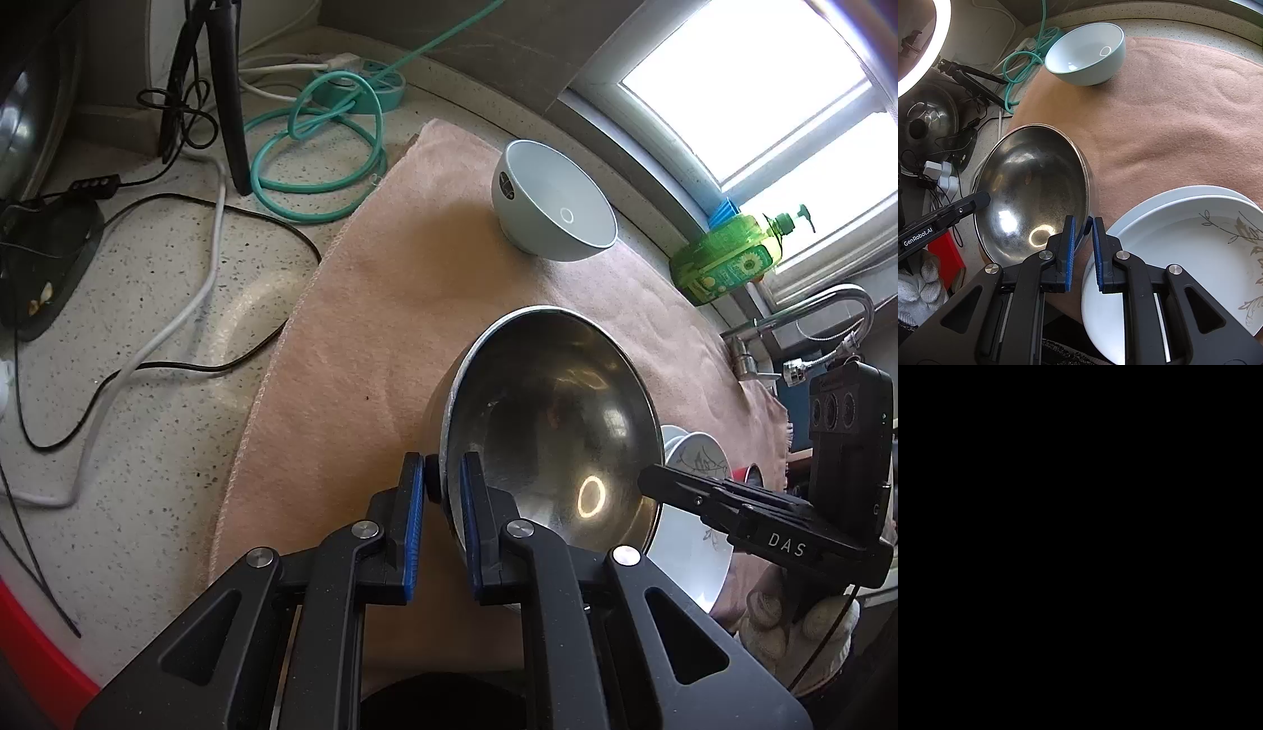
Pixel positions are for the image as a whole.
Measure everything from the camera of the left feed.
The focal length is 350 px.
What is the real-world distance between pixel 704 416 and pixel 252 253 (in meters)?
0.485

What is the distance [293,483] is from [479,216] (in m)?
0.229

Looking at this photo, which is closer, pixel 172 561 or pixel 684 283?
pixel 172 561

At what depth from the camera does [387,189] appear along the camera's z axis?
0.701ft

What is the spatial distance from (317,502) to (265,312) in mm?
124

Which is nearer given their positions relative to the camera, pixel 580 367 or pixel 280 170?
pixel 580 367

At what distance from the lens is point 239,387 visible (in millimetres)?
182

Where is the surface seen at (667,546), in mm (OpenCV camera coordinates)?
(194, 148, 222)

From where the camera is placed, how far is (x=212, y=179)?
0.204 meters

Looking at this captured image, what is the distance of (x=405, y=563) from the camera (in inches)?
2.79

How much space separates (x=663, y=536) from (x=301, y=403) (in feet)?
0.960

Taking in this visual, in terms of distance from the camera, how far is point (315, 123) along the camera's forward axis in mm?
248

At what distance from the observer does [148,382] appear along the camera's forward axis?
155 mm

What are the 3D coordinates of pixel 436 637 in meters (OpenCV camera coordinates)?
(-0.003, 0.153, 0.157)

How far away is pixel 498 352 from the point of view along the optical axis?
0.531ft

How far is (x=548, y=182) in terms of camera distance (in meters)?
0.251
